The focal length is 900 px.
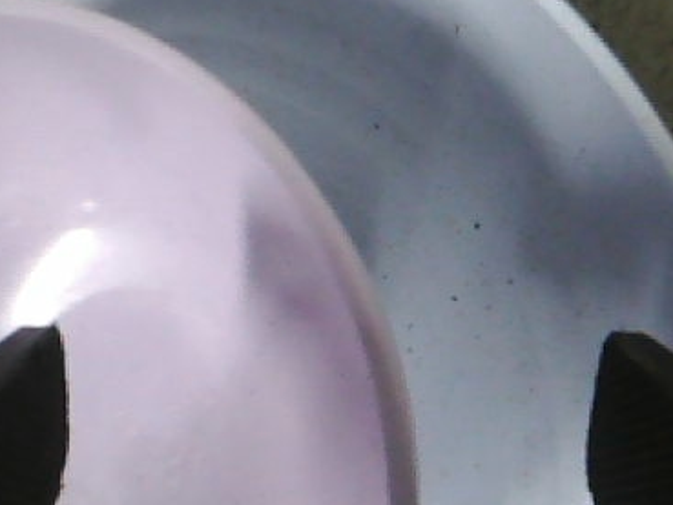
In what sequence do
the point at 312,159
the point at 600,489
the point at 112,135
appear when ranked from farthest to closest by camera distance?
the point at 312,159 → the point at 112,135 → the point at 600,489

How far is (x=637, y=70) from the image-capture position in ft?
0.517

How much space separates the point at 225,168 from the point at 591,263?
0.191 feet

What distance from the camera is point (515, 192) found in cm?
14.6

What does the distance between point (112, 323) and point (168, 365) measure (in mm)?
15

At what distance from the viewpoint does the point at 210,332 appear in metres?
0.167

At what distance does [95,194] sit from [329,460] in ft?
0.215

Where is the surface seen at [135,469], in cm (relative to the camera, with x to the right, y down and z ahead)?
(-3.7, 4.0, 17.2)

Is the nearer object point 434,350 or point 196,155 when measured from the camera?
point 196,155

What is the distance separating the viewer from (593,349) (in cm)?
14.3

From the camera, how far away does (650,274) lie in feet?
0.438

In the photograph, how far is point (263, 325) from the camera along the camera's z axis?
16.0 centimetres

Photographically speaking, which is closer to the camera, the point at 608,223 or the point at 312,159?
the point at 608,223

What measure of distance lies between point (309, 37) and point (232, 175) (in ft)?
0.142

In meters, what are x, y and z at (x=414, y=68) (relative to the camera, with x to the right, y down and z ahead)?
(0.014, -0.032, 0.153)

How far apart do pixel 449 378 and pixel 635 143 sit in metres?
0.051

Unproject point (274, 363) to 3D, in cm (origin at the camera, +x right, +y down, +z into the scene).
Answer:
(-1.1, 1.9, 15.9)

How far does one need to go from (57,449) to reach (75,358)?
6.6 centimetres

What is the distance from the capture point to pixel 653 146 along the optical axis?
126 mm

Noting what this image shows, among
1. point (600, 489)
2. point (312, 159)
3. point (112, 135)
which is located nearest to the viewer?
point (600, 489)

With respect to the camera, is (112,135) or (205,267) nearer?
(112,135)

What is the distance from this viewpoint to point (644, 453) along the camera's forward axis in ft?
0.347

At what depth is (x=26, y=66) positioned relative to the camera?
13.6cm
